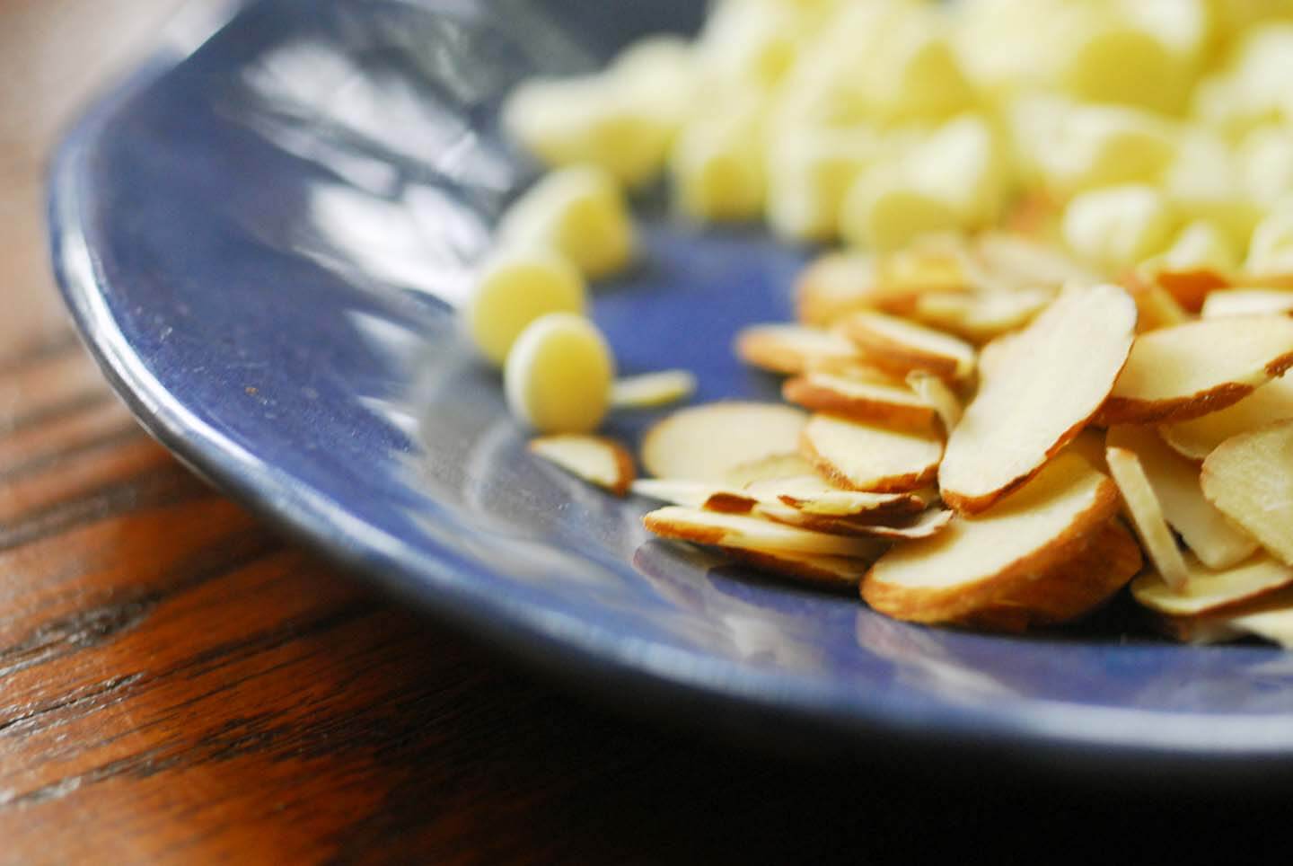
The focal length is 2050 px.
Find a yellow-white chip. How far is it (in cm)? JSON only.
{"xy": [575, 220], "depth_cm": 20.3}
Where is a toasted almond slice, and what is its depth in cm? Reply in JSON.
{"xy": [1015, 558], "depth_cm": 13.7}
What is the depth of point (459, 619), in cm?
12.7
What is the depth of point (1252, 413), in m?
0.147
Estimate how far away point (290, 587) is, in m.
0.157
